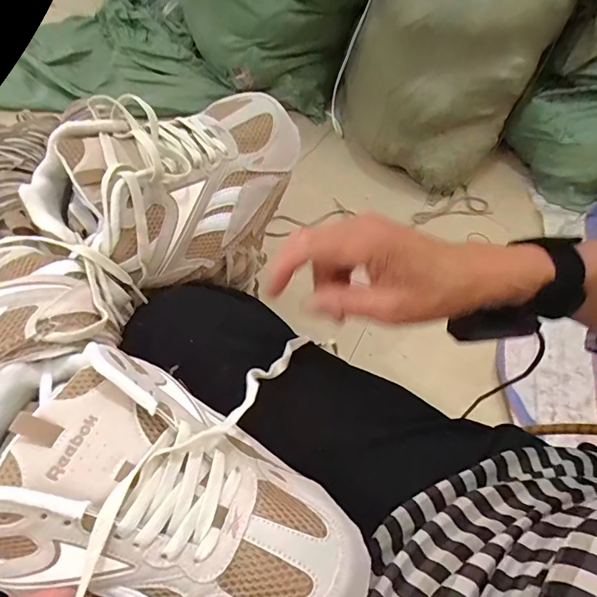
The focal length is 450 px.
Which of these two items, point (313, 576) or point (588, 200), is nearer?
point (313, 576)

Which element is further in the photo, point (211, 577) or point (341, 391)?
point (341, 391)

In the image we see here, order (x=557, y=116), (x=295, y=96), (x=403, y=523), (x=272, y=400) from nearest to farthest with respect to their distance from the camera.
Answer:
(x=403, y=523), (x=272, y=400), (x=557, y=116), (x=295, y=96)

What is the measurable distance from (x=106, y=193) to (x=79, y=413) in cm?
16.5

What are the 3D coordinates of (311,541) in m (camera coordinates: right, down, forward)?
(0.007, 0.131, 0.245)

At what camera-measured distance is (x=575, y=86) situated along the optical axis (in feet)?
3.037

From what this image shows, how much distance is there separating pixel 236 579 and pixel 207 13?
1341 millimetres

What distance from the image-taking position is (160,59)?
4.580 feet

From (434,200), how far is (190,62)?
880mm

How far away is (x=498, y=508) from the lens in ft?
0.919

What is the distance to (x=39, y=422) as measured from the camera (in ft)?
0.789

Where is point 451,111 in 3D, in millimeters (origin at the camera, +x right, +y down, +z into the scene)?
(314, -386, 931)

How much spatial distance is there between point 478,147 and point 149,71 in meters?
1.002

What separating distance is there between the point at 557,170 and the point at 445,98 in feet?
1.047

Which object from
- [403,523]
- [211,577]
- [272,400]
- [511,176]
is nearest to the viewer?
[211,577]

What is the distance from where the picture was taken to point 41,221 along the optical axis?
343mm

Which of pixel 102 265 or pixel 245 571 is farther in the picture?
pixel 102 265

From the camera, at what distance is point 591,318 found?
0.324m

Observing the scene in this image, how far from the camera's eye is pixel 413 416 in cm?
36.1

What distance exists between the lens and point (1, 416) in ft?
0.867

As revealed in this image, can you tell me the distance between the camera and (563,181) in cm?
101.5

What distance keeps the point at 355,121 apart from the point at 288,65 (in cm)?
23.7

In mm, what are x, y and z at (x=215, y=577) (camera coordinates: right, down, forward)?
(-42, 142, 232)
